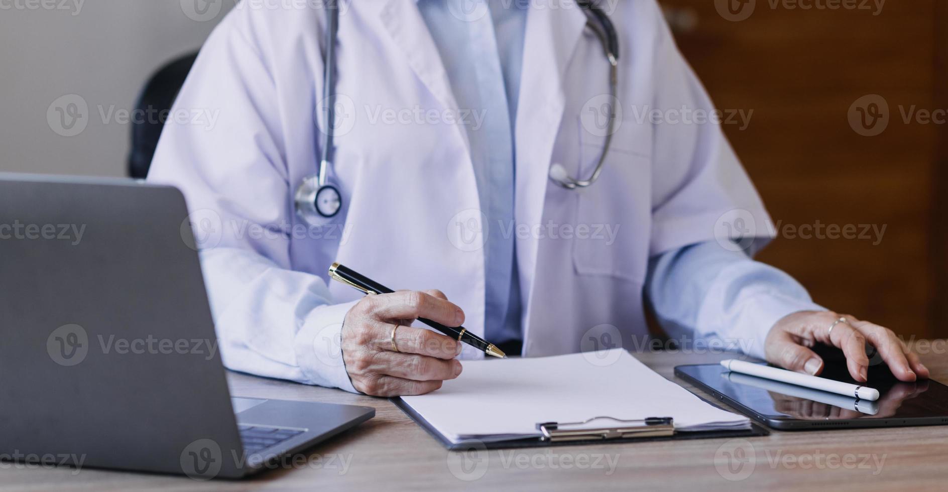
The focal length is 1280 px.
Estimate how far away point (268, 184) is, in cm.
123.7
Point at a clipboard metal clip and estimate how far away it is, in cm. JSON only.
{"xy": [607, 432], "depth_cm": 87.1}
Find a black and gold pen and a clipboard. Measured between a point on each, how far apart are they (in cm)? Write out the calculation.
Black and gold pen: at (382, 289), depth: about 103.1 cm
Clipboard: at (588, 432), depth: about 86.9 cm
Difference across the image: about 17.6 cm
Depth difference = 103.1 - 86.9 = 16.2 cm
Distance = sqrt(difference across the image^2 + depth difference^2) = sqrt(17.6^2 + 16.2^2) = 23.9 cm
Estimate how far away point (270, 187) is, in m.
1.237
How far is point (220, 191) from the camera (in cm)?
123.3
